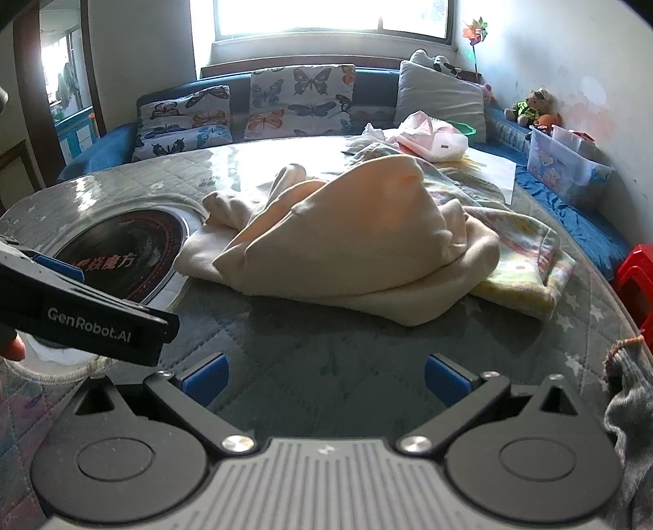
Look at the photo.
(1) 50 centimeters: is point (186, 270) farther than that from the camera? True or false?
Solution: false
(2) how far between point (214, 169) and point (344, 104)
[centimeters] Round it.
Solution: 141 centimeters
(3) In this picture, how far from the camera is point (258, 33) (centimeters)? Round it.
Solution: 181 centimeters
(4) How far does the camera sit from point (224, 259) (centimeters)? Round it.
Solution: 21 centimeters
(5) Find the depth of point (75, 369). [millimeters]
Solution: 180 millimeters
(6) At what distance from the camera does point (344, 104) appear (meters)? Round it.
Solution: 1.53 meters
